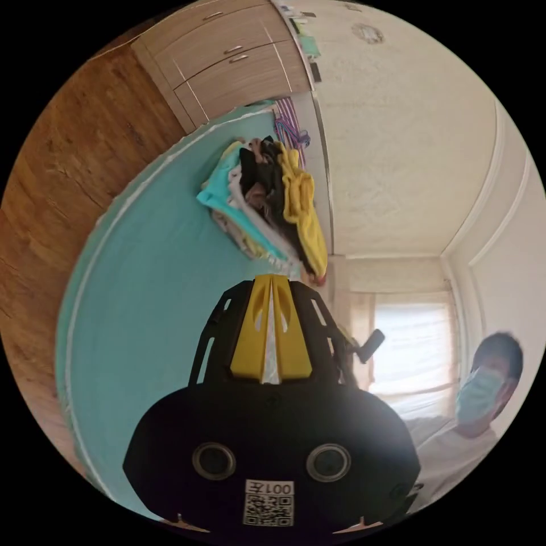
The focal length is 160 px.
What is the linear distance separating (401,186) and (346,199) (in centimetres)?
45.1

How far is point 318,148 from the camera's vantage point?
29.36 inches

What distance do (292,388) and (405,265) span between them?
214.7cm

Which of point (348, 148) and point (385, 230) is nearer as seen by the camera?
point (348, 148)

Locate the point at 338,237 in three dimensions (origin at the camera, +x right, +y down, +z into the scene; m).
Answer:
(0.618, -0.403, 1.484)

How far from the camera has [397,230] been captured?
1244mm

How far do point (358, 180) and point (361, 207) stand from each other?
0.27 meters

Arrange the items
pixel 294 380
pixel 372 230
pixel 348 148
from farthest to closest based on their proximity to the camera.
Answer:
pixel 372 230 > pixel 348 148 > pixel 294 380

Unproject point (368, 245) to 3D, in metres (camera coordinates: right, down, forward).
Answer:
(0.995, -0.344, 1.522)

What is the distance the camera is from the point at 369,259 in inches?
66.64

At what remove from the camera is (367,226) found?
1283 mm

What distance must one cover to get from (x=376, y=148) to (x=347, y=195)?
0.42 meters

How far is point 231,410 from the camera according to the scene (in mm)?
43

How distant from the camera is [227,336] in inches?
2.89

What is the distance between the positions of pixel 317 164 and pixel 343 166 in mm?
174

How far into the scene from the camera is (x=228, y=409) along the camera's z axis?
0.04 metres

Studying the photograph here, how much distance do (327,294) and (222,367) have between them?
1.69 m

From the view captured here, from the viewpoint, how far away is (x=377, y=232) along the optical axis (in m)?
1.33

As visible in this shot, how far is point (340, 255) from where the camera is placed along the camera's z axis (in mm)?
1746

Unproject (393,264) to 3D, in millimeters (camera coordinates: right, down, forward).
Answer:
(1395, -166, 1584)

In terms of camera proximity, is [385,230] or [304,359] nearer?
[304,359]

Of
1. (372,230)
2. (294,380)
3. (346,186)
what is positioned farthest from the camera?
(372,230)
